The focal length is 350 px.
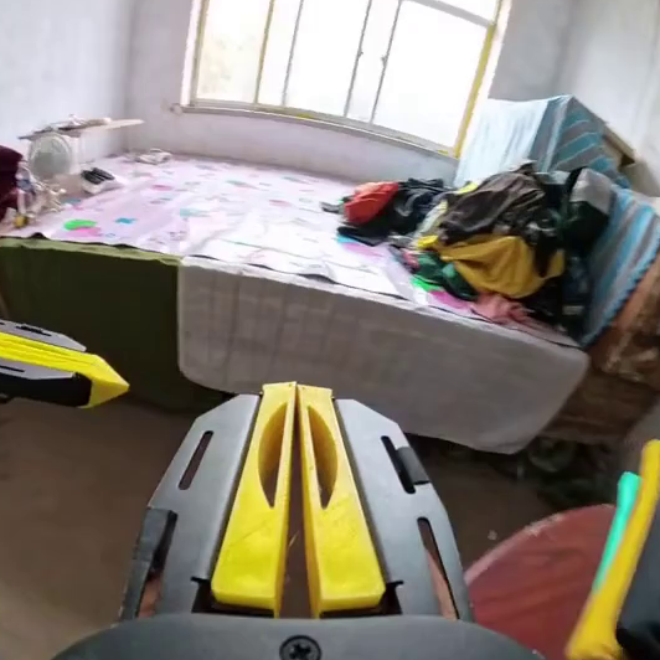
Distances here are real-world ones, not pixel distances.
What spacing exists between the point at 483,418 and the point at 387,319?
0.813m

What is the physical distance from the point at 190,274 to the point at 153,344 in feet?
1.497

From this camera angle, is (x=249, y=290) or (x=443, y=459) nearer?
(x=249, y=290)

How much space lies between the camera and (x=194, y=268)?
4.699 feet

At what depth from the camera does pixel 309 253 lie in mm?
1778

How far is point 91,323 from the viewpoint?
5.115 ft

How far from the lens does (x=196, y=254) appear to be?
4.956ft

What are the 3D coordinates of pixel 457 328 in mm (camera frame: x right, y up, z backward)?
(578, 19, -1560)

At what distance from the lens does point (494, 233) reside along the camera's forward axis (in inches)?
71.15

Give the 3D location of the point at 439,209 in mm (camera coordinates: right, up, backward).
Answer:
(673, 746, -2071)

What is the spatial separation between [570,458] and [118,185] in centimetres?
376.9

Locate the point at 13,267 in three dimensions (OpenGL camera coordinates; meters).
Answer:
(-1.636, 0.403, -1.371)

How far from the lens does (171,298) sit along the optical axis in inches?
59.38

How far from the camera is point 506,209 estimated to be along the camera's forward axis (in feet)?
5.882

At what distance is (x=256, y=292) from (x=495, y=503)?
5.873ft

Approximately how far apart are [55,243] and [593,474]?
11.131 feet

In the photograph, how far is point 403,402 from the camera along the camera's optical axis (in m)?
1.758

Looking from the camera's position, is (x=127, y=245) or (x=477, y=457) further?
(x=477, y=457)

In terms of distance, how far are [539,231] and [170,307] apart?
186.6 cm

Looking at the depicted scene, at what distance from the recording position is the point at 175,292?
4.896 feet
